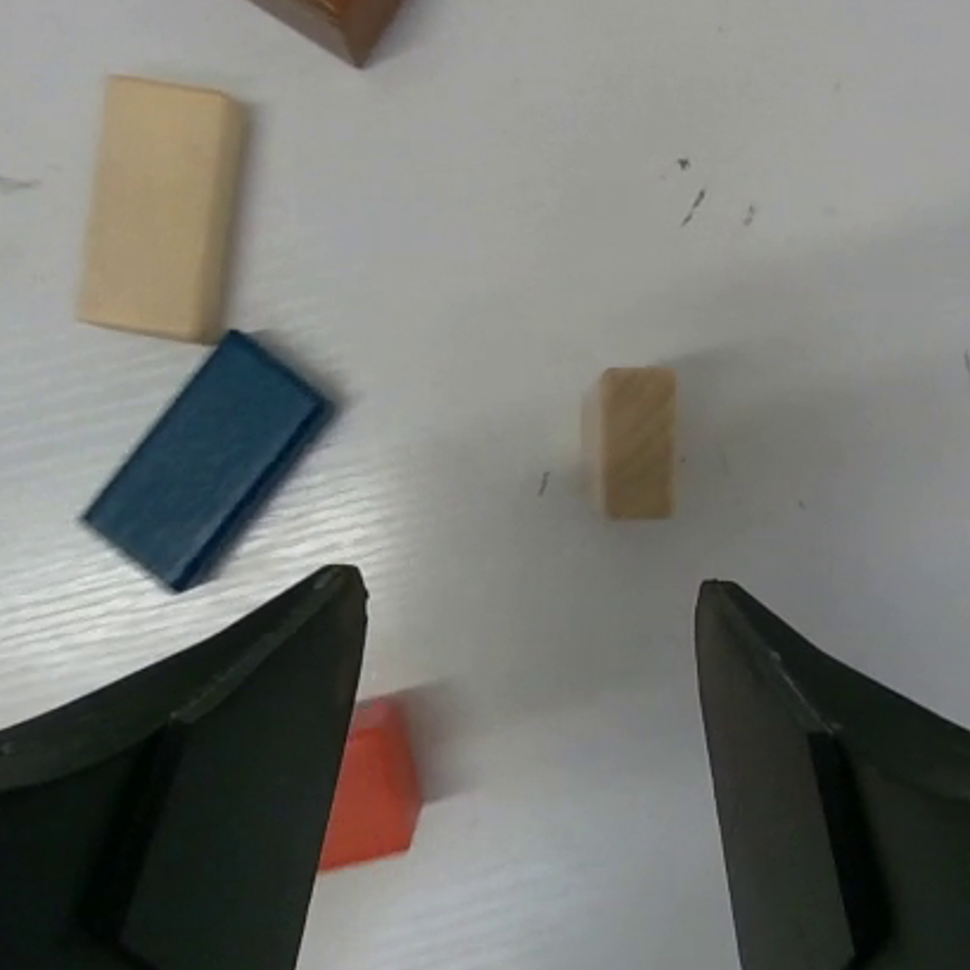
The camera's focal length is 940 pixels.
**Question:** Starting above the small pale block at column 169, row 148, does the gripper need to move right in the image to reach the orange-red block at column 375, row 812?
A) no
B) yes
**Answer:** B) yes

**Question:** If the orange-red block at column 375, row 812 is struck on the side facing away from the small pale block at column 169, row 148, which way does it get knocked from the camera's view, left or right?
A) right
B) left
**Answer:** B) left

